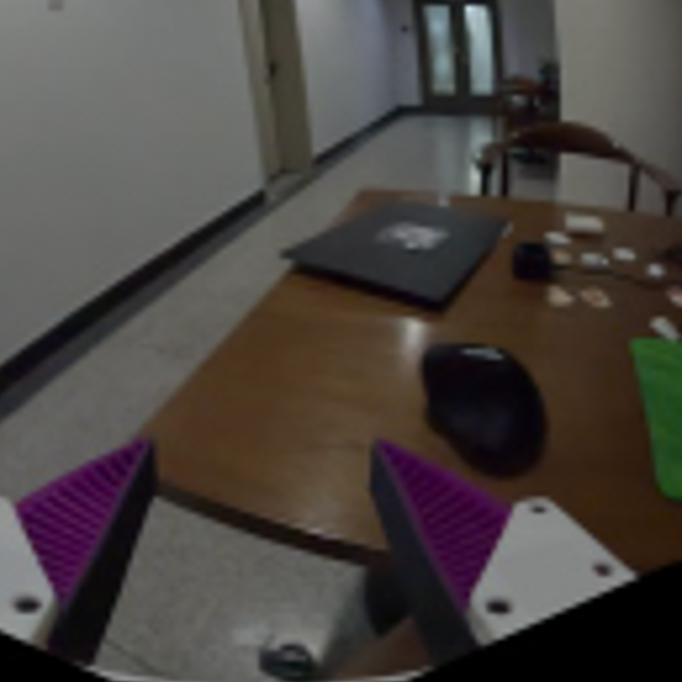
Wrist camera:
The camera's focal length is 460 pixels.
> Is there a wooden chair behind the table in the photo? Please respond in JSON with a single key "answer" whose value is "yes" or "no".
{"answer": "yes"}
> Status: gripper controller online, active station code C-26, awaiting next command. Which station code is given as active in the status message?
C-26
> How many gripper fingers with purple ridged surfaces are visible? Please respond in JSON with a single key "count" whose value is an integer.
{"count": 2}
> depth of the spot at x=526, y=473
1.0 ft
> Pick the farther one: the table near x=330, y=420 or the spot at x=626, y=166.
The spot at x=626, y=166
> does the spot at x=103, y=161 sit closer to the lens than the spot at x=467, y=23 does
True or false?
True
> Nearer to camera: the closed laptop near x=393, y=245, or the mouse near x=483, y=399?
The mouse
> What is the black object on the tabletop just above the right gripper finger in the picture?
A computer mouse
